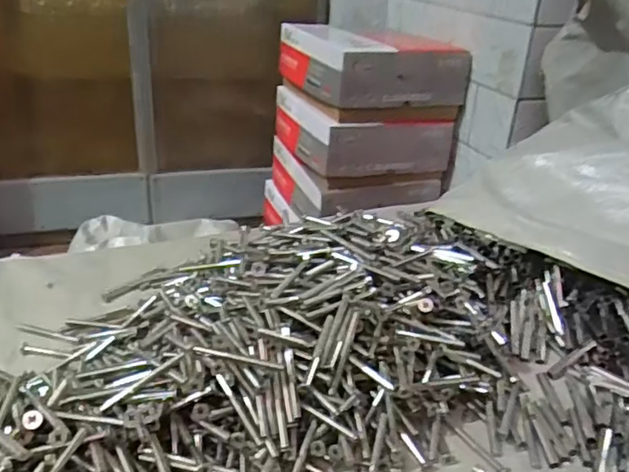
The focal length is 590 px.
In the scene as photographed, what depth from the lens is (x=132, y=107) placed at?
1518 mm

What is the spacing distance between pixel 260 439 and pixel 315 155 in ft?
2.753

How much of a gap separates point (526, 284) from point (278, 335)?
1.045 ft

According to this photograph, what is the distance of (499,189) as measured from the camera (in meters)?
0.764

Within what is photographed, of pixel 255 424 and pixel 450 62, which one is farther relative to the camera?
pixel 450 62

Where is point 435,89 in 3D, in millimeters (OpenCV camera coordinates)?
(252, -305, 1236)

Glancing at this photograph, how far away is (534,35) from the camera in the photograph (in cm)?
105.1

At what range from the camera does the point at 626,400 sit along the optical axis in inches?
21.56

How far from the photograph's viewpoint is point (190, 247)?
0.808m

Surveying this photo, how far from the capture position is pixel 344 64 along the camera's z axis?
3.661ft

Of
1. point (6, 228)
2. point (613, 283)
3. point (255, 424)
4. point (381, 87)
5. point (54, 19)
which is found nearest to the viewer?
point (255, 424)

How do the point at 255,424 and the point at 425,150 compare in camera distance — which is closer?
the point at 255,424

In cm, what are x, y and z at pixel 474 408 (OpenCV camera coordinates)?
(14.8, 15.9, 54.7)

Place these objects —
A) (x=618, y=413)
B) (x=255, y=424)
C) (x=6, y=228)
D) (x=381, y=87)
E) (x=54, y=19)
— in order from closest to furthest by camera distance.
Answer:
(x=255, y=424) → (x=618, y=413) → (x=381, y=87) → (x=54, y=19) → (x=6, y=228)

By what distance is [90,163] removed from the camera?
1.551 meters

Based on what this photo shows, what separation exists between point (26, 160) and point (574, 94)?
1.265 m

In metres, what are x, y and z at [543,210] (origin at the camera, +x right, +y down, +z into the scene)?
(0.277, -0.031, 0.716)

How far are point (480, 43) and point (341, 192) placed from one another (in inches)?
15.87

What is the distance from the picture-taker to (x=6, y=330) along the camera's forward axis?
24.97 inches

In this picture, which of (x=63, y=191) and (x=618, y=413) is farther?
(x=63, y=191)

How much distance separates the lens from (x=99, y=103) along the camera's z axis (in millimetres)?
1499

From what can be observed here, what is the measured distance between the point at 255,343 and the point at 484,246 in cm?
32.3

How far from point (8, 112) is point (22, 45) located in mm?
167
